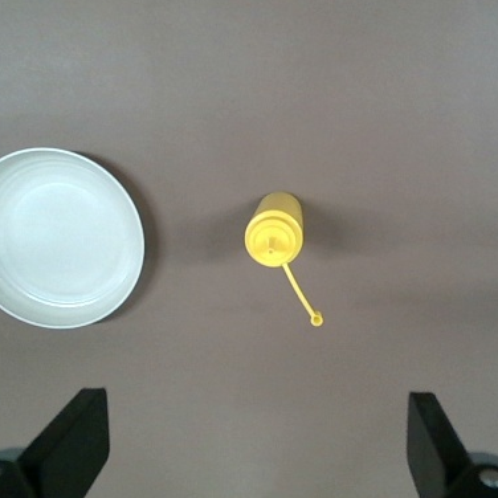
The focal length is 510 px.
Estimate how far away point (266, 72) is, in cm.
53.0
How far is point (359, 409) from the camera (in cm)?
59.9
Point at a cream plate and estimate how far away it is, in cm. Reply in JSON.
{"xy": [52, 247], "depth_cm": 56.3}
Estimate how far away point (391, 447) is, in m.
0.607
